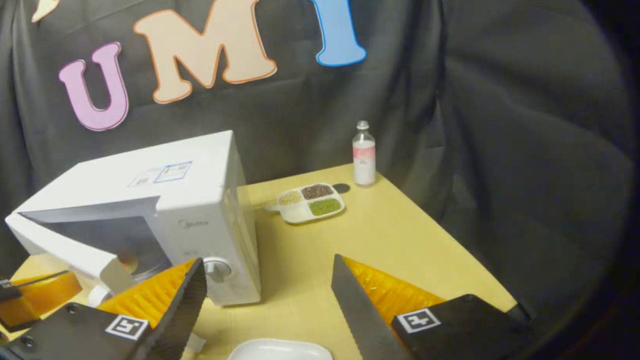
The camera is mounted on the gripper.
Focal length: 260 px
Prompt: how about the spot at (427,93), is it farther than 1 m from the camera
Write 1 for yes and 0 for no.
Response: 0

Prompt: Estimate the distance from the camera to the spot at (250,69). Use a full sentence.
Response: As far as I can tell, the spot at (250,69) is 0.585 m from the camera.

Prompt: How far from the camera would you say the spot at (262,87) is? Use a full sentence.
Response: Seen from the camera, the spot at (262,87) lies at a depth of 0.622 m.

Prompt: Report the depth value at the spot at (266,160). Use a full sentence.
Response: Measured from the camera, the spot at (266,160) is 0.739 m away.

